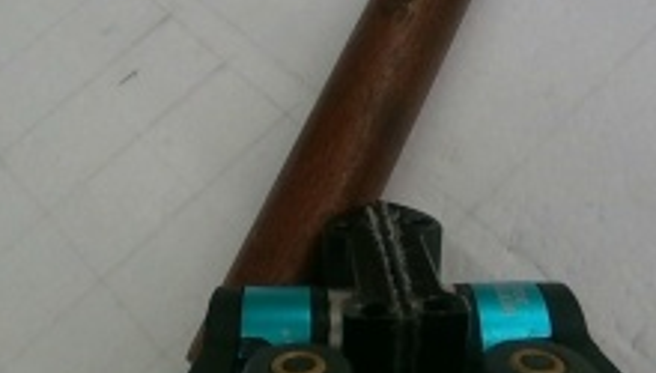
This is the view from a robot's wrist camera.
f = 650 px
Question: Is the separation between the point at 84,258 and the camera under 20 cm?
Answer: Yes

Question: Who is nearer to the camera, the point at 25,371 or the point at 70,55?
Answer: The point at 25,371

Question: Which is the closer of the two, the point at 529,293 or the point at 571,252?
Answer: The point at 529,293

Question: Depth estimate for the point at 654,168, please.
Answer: 11.5 cm

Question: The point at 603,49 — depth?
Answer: 12.7 cm

